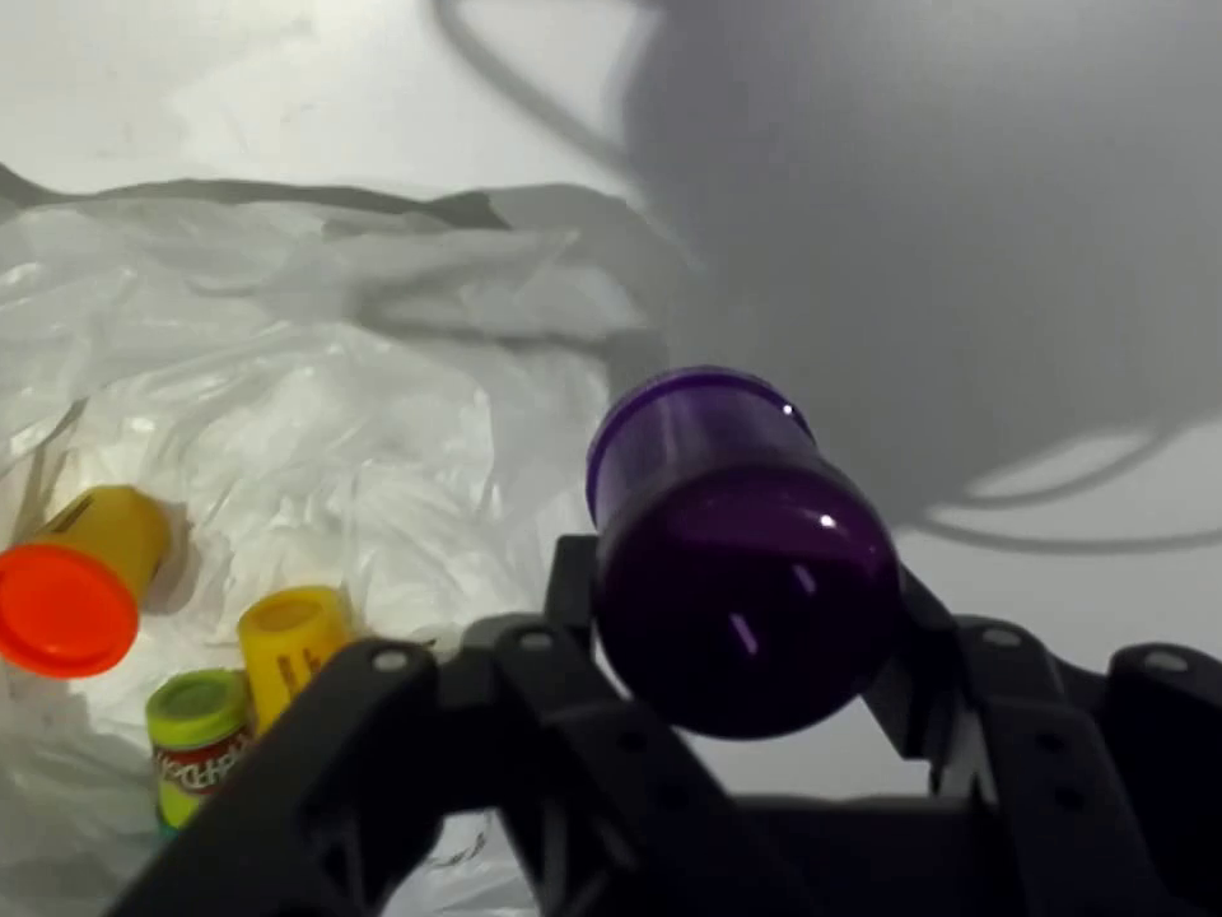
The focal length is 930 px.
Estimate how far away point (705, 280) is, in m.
0.302
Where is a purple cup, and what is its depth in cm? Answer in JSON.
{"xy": [749, 587], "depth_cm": 13.0}
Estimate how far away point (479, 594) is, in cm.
35.6
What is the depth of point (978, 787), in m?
0.099
